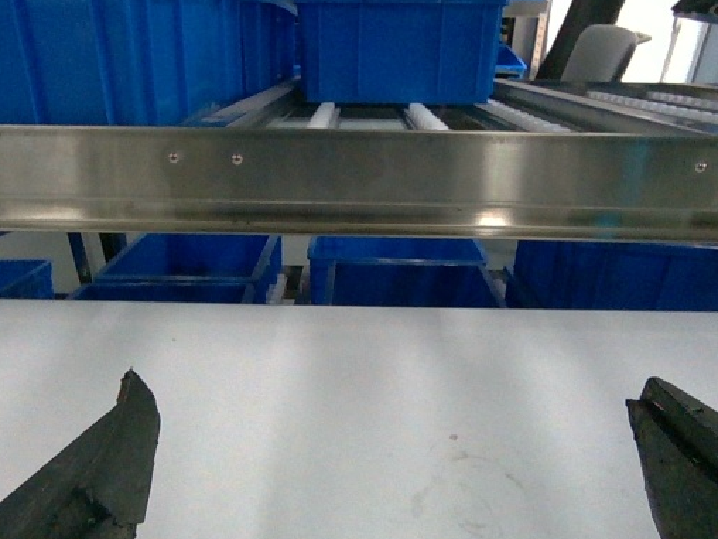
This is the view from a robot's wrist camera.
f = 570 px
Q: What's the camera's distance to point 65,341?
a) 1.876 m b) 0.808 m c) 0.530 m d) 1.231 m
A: c
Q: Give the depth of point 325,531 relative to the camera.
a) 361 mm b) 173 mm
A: a
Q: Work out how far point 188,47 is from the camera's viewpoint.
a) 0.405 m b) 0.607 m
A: b
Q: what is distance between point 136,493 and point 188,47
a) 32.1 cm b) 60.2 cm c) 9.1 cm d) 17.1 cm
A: b
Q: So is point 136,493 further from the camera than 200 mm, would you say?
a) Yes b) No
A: b
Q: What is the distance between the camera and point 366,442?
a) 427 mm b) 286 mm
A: a
